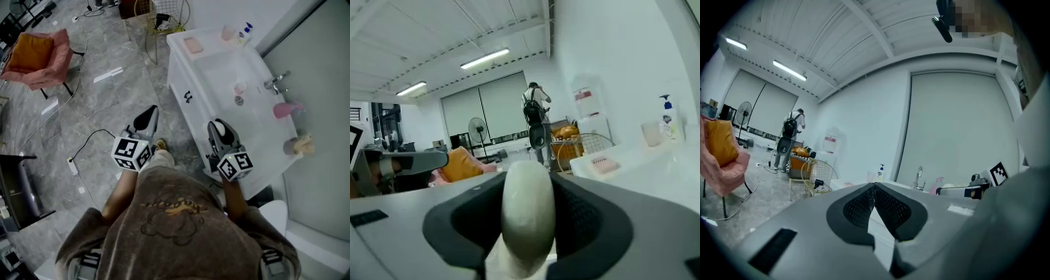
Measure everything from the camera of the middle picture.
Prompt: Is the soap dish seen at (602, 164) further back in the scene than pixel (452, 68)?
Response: Nope.

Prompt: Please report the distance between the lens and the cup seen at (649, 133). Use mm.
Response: About 524 mm.

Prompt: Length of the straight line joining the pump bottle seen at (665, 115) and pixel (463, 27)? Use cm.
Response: About 317 cm.

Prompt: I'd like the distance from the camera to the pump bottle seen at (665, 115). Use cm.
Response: About 46 cm.

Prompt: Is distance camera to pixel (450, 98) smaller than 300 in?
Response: Yep.

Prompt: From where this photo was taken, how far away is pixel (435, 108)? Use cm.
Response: About 561 cm.

